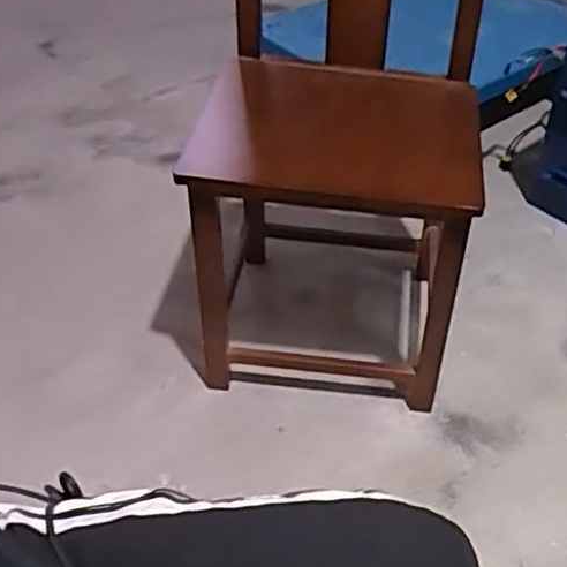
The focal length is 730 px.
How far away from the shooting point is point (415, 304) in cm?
142.4

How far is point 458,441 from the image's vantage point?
1.140 m

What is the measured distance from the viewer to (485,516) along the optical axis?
103.0 centimetres

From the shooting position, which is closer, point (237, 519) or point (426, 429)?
point (237, 519)

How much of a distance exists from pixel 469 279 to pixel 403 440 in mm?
442

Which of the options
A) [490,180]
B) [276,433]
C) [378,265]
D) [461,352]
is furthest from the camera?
[490,180]

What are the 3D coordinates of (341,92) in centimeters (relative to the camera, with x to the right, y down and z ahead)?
(9.3, -29.7, 114.7)

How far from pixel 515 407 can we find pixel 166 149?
1.063m

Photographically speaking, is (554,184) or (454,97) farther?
(554,184)

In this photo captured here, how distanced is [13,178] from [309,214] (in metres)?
0.655

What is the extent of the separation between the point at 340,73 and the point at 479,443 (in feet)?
2.081

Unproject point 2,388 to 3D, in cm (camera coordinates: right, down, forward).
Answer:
(-44.7, 17.2, 123.9)

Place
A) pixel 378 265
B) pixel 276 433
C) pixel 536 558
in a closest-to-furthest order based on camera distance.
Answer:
pixel 536 558 < pixel 276 433 < pixel 378 265

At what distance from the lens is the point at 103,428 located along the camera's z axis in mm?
1196

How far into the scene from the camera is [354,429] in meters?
1.157

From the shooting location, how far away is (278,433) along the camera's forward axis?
1.155m

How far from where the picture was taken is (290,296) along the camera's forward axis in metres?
1.406

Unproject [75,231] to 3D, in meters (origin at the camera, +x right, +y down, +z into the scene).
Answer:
(-0.436, -0.109, 1.629)

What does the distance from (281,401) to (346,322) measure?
0.294 metres

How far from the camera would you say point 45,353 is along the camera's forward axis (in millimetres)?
1266

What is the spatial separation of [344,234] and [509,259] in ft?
1.192

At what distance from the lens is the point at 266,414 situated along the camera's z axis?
117.7 centimetres
